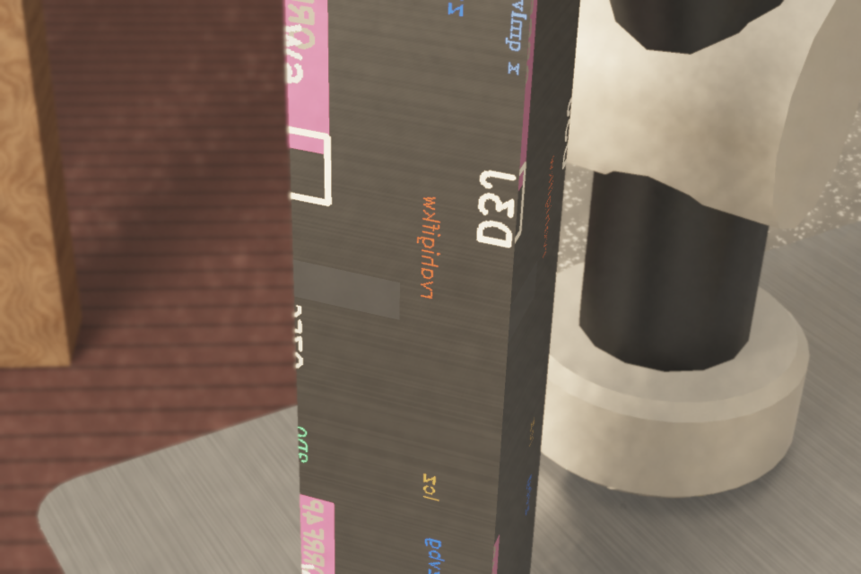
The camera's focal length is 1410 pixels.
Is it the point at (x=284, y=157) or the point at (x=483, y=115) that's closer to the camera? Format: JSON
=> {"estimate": "point at (x=483, y=115)"}
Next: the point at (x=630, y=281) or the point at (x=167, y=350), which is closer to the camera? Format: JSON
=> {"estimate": "point at (x=630, y=281)"}
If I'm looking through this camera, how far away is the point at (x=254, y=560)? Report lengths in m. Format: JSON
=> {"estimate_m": 0.388}
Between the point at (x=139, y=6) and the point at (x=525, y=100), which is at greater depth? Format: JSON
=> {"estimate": "point at (x=139, y=6)"}
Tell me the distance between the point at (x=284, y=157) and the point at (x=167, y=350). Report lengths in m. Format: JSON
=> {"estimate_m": 0.613}
